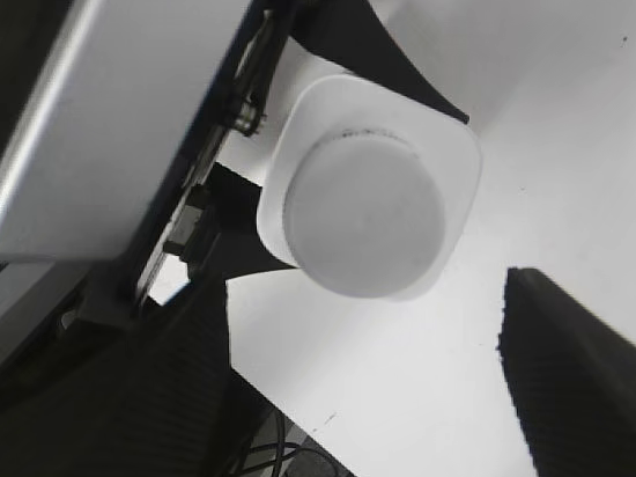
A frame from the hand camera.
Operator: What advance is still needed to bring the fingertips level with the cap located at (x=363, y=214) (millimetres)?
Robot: 26 mm
